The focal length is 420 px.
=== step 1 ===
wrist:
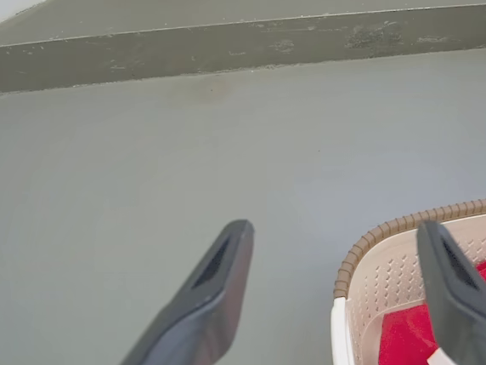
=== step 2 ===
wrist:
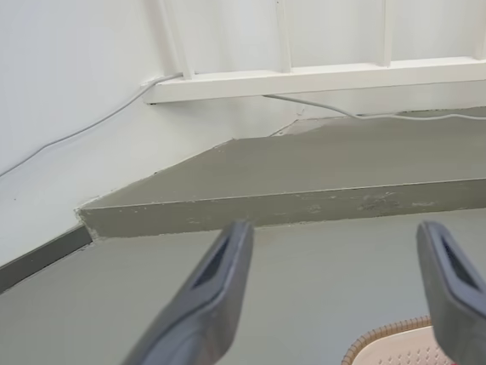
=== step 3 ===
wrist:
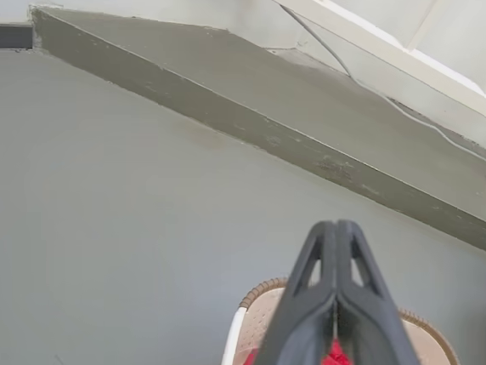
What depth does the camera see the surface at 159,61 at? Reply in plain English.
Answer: The surface at 159,61 sits about 78.7cm away.
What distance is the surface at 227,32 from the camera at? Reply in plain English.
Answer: That's 96.4cm.
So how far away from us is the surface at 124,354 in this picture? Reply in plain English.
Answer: The depth is 50.1cm.
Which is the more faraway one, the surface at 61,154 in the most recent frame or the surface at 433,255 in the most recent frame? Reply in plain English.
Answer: The surface at 433,255 in the most recent frame is more distant.
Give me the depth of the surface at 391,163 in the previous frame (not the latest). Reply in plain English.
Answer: It's 83.7cm away.
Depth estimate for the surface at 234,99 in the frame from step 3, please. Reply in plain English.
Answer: About 78.7cm from the camera.
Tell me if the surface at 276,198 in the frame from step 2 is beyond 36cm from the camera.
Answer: yes
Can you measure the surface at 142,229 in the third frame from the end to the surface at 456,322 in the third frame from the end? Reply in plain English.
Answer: It comes to 45.9cm.
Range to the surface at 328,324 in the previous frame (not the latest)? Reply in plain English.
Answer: I'd estimate 62.2cm.
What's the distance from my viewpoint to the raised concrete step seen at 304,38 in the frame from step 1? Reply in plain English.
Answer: Estimated at 59.7cm.
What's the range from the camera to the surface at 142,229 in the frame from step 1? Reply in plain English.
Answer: Depth: 50.6cm.
